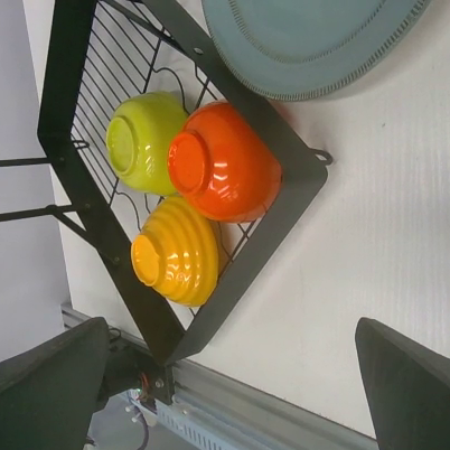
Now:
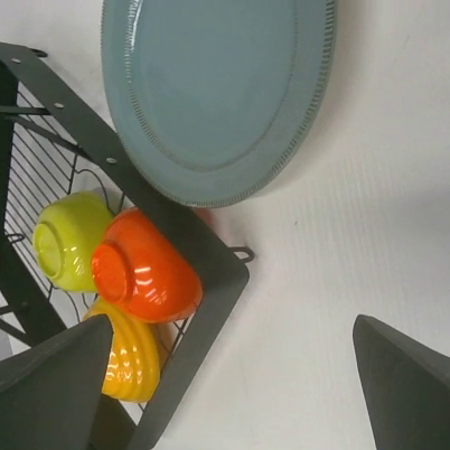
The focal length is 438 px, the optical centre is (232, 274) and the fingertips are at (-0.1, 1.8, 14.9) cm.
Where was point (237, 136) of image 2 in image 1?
[336, 24]
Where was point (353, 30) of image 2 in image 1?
out of view
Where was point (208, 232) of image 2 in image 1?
[290, 131]
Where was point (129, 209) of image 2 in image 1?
[210, 103]
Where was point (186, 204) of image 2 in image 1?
[271, 97]
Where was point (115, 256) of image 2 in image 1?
[196, 146]
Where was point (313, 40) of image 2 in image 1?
out of view
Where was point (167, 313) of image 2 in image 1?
[236, 212]
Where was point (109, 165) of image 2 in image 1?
[196, 54]
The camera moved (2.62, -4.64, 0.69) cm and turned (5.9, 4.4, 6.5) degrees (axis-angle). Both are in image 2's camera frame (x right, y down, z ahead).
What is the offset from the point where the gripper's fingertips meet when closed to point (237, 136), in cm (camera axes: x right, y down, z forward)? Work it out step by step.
Same point in image 1: (336, 24)
Lens distortion: small
Corrected for the turn = (336, 24) rotated by (-5.9, -4.4, -6.5) degrees = (272, 76)
Shift in y = 76 - 136 = -60 px
Pixels from centre = 76 - 274 = -198 px
Depth = (focal length · move down - pixels from centre · move ahead) / shift = (438 · (-4.64) - (-198) · 0.69) / (-60) = (-2032.32 - (-136.62)) / (-60) = -1895.7 / (-60) = 31.6 cm
Right of the camera = (x - centre x) · depth / focal length = (237 - 232) · 31.6 / 438 = 0.4 cm
Down from the camera = (y - centre y) · depth / focal length = (136 - 274) · 31.6 / 438 = -10.0 cm
Offset = (right, down, depth) - fingertips = (0.4, -10.0, 31.6) - (-0.1, 1.8, 14.9) = (0.5, -11.8, 16.7) cm
Between the fingers? no
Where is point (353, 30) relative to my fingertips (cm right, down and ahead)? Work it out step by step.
Same point in image 1: out of view, so can't triangulate
Depth ≈ 25.9 cm
Right of the camera ≈ 7.2 cm
Down from the camera ≈ -14.6 cm
Offset = (right, down, depth) - fingertips = (7.2, -14.6, 25.9) - (-0.1, 1.8, 14.9) = (7.3, -16.4, 11.0) cm
Between the fingers? no
